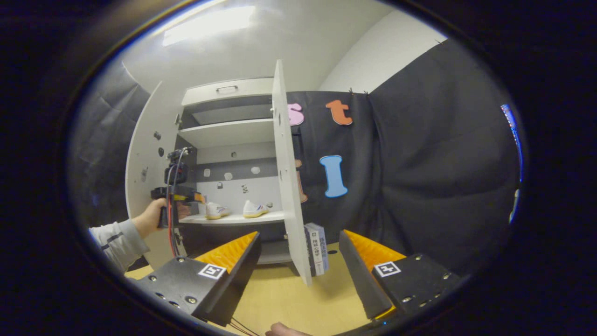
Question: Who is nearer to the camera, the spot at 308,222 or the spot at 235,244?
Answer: Between the spot at 308,222 and the spot at 235,244, the one closer to the camera is the spot at 235,244.

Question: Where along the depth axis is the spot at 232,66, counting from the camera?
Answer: The range from the camera to the spot at 232,66 is 1591 mm.

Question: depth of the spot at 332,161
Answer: The estimated depth of the spot at 332,161 from the camera is 1024 mm.

